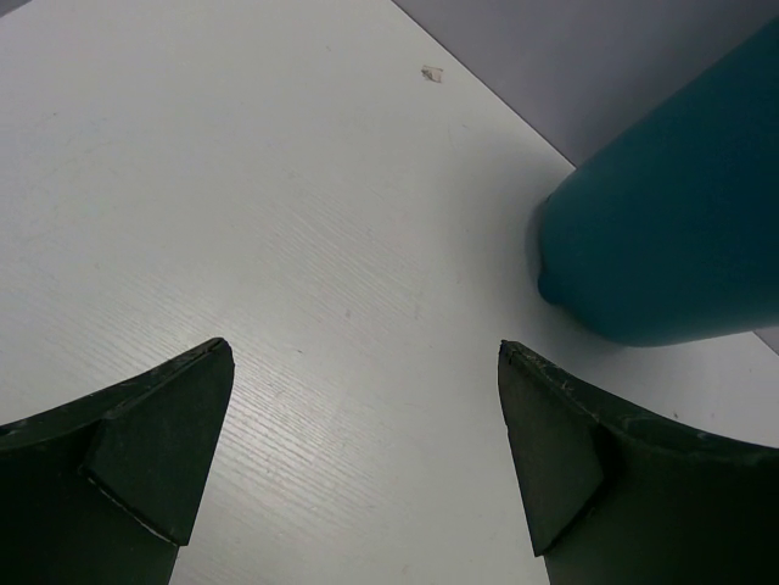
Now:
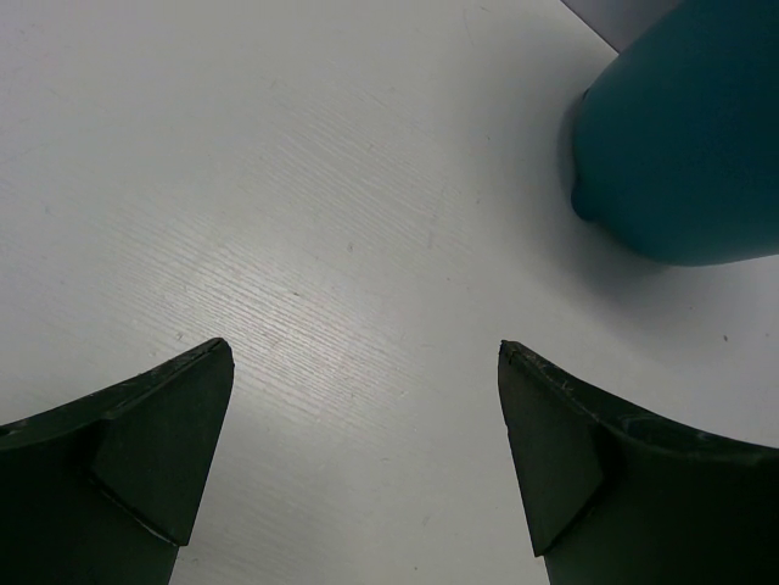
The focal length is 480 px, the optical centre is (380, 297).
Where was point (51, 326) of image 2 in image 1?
[88, 364]
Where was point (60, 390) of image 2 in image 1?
hidden
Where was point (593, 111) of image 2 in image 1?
[554, 213]
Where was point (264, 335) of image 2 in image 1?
[270, 385]
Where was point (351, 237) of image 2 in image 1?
[349, 305]
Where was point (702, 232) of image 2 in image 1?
[646, 316]
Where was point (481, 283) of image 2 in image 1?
[459, 352]
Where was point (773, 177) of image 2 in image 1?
[694, 272]
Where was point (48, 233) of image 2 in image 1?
[94, 284]
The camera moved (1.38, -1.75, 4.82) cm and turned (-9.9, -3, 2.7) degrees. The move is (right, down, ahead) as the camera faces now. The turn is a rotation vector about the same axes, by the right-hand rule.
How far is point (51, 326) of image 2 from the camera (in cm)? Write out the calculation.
Match in image 1: (88, 364)
Lens distortion: small
Without the rotation = (88, 364) rotated by (9.9, 3, -2.7) degrees = (126, 292)
Parallax in x = 126 − 51 = 75 px
Pixels from centre = 126 − 380 = -254 px
Depth = (focal length × move right − pixels from centre × move ahead) / parallax = (480 × 1.38 − (-254) × 4.82) / 75 = (662.4 − (-1224.28)) / 75 = 1886.68 / 75 = 25.2 cm
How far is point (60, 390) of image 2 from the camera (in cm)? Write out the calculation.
Match in image 1: hidden, so can't triangulate
Estimated depth ≈ 25.0 cm
